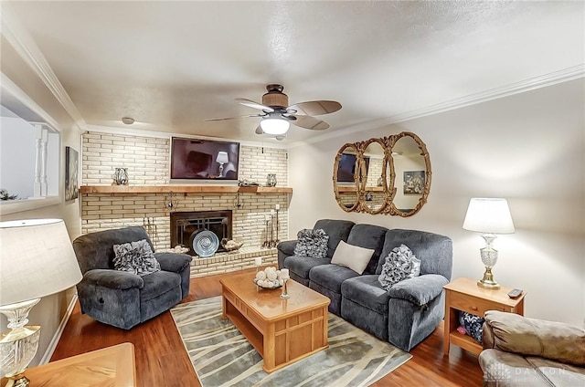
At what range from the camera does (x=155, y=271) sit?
11.0 feet

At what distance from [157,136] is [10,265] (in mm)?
4033

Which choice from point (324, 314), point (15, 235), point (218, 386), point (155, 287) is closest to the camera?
point (15, 235)

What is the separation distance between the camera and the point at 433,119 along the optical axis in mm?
3270

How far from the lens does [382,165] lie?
3936mm

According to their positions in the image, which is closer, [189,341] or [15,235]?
[15,235]

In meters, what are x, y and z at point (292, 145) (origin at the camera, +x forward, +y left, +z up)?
(5.80, 0.01, 0.99)

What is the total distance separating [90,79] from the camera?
2.45m

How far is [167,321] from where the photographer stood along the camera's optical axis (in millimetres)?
3070

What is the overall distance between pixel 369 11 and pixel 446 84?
4.83 feet

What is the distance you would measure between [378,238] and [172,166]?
135 inches

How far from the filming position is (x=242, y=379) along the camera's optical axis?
7.07 feet

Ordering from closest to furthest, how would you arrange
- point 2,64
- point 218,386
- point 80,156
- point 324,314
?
point 2,64
point 218,386
point 324,314
point 80,156

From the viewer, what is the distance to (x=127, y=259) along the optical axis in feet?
10.6

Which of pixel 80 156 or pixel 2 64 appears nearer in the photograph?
pixel 2 64

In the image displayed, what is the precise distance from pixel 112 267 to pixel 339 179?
333 cm

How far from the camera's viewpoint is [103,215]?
422cm

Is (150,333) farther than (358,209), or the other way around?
(358,209)

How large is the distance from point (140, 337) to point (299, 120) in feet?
8.65

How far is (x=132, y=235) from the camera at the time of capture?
3.57 m

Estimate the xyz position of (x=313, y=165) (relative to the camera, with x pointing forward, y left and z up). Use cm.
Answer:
(523, -38, 52)

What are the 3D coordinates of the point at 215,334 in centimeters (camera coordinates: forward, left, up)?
(280, 77, -141)

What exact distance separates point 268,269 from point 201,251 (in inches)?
94.9
